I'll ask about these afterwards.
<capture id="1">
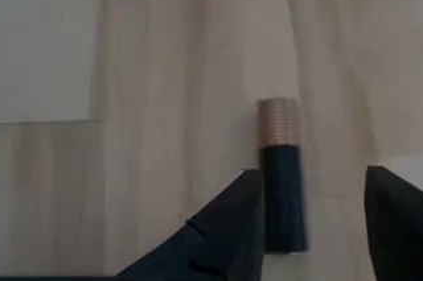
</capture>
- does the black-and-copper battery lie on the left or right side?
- Right.
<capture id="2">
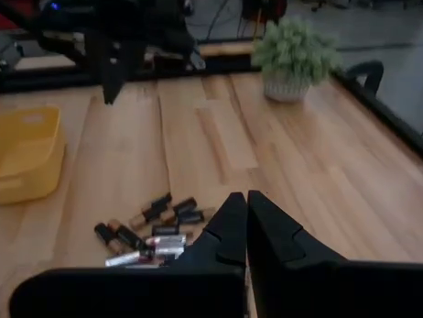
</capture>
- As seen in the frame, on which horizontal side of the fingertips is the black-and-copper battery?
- Left.
